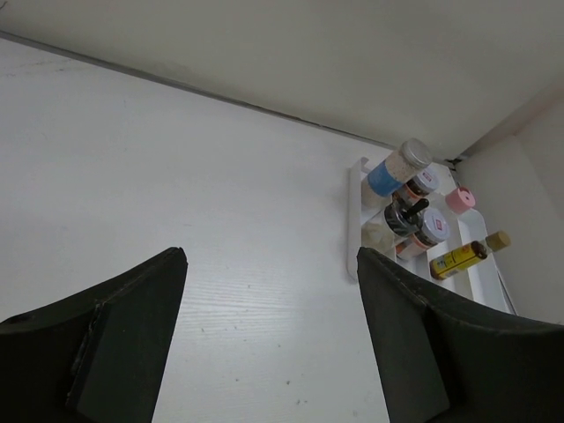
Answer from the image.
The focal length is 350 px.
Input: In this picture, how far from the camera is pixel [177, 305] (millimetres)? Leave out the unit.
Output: 139
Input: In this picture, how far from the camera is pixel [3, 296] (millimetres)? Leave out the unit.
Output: 352
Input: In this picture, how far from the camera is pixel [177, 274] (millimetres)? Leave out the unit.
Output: 137
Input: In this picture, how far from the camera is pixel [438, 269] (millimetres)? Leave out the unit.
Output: 659
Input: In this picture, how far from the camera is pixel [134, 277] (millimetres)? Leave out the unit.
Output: 105
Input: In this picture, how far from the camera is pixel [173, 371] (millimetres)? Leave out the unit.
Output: 390
